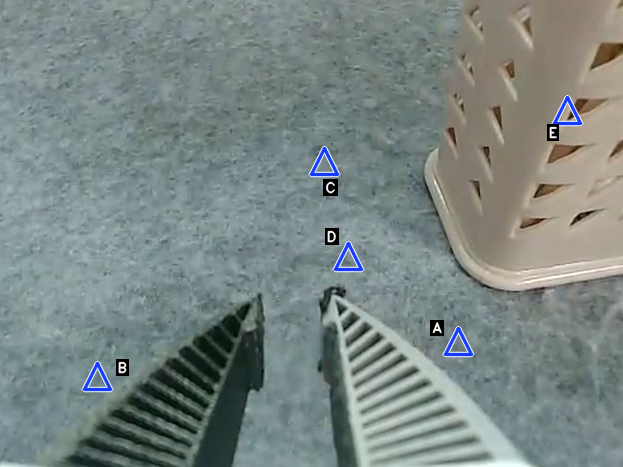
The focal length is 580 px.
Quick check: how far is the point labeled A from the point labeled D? 4.9 cm
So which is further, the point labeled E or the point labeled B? the point labeled B
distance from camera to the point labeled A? 19.4 cm
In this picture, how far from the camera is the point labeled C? 24.7 cm
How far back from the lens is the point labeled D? 21.6 cm
